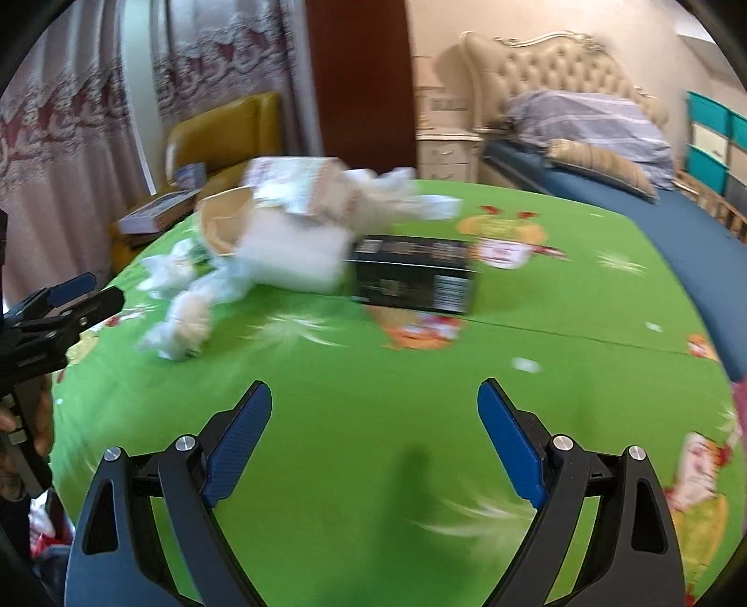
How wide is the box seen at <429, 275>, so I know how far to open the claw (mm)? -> Roughly 50 millimeters.
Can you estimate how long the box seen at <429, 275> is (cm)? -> Maybe 7.8 centimeters.
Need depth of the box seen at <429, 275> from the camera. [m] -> Roughly 0.177 meters from the viewpoint.
